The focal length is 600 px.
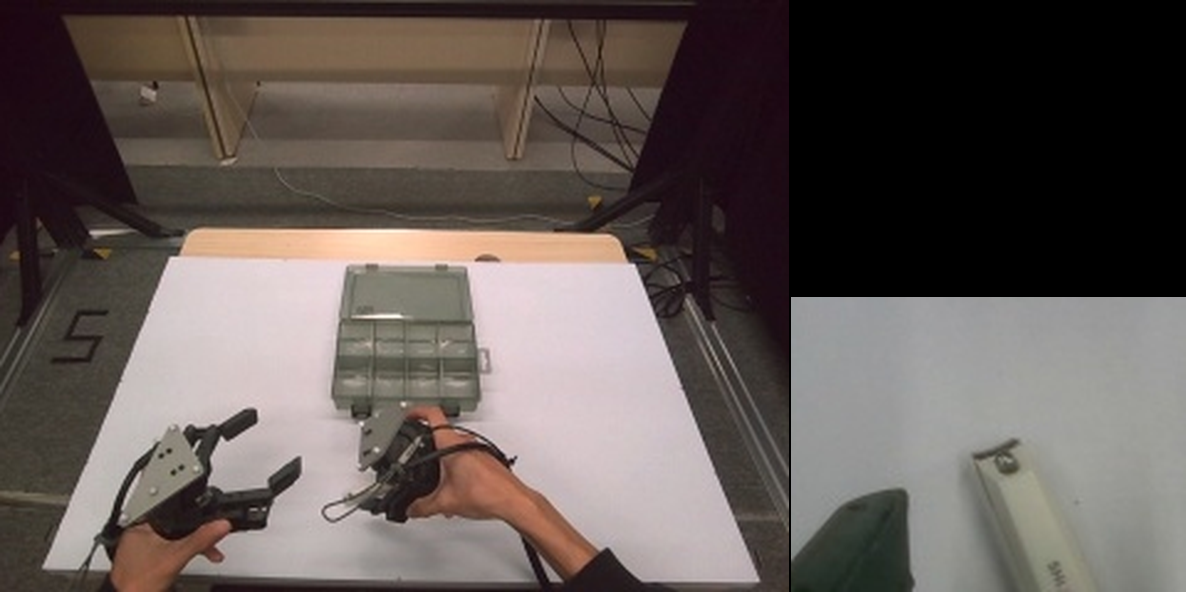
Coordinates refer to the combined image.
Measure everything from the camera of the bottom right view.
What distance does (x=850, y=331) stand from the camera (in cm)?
14.8

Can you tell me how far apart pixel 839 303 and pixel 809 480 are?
45 mm

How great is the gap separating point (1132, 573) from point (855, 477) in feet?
0.21

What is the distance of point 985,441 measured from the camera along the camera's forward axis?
138 millimetres

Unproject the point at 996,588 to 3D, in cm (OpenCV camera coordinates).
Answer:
(0.2, 3.0, 12.5)

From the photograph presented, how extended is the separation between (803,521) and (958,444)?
0.124ft

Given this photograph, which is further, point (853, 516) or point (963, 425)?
point (963, 425)

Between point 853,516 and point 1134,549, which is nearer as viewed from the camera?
point 853,516

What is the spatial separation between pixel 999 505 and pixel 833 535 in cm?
5.1

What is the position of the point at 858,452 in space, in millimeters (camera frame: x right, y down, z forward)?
(-29, 2, 137)

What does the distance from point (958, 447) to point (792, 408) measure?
0.128ft

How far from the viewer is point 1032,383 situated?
14.4 centimetres

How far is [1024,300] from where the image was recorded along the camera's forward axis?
6.00 inches

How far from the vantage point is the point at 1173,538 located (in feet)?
0.42

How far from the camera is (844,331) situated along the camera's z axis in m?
0.15

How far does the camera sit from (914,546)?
129 mm

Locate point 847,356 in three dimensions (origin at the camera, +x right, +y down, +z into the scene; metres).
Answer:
(-0.033, -0.021, 0.146)

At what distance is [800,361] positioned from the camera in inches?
5.72

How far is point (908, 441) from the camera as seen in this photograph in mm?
138

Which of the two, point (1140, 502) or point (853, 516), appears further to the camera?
point (1140, 502)
